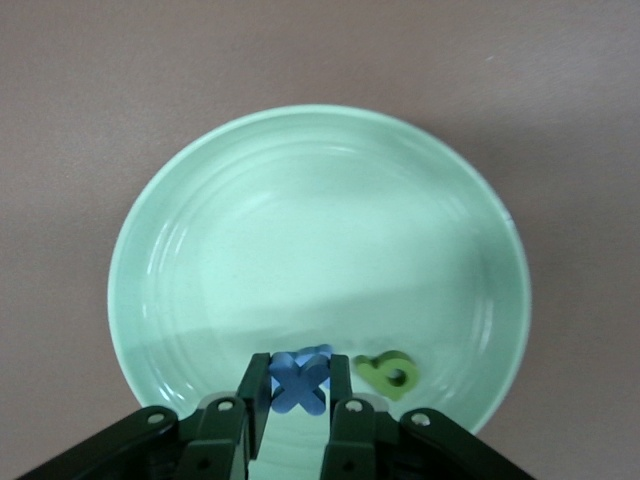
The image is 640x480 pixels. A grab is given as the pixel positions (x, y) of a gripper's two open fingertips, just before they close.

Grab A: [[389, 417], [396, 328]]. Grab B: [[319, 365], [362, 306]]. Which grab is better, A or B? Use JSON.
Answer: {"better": "A", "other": "misses"}

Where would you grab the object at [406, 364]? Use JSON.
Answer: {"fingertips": [[360, 396], [417, 337]]}

